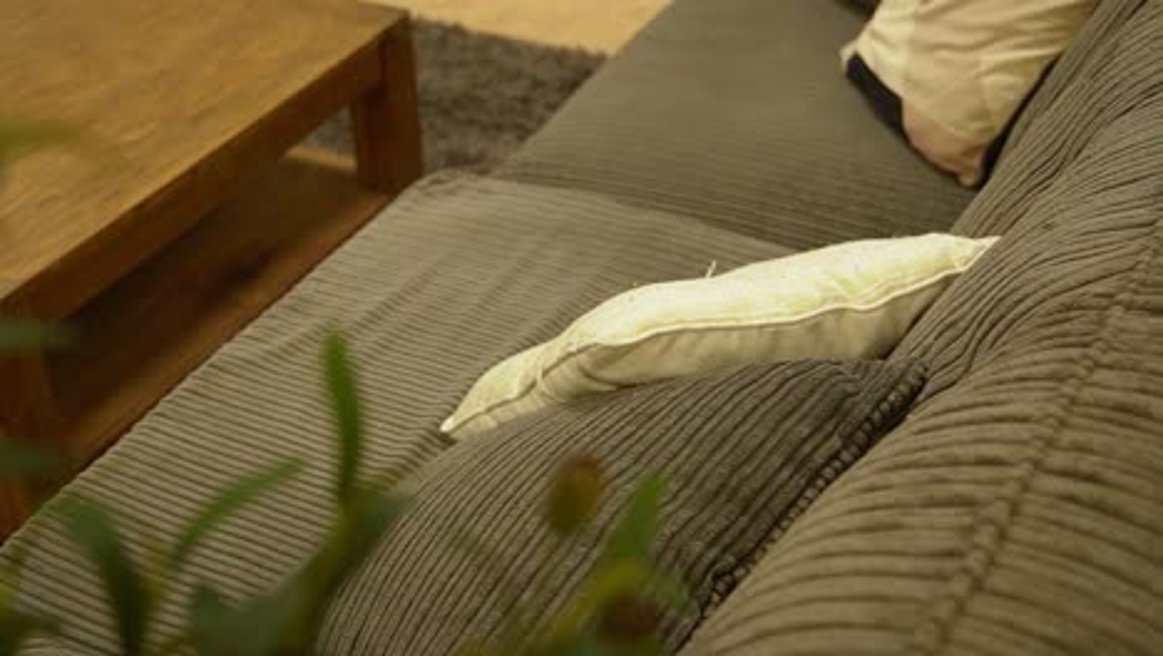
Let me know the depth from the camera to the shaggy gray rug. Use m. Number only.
3.48
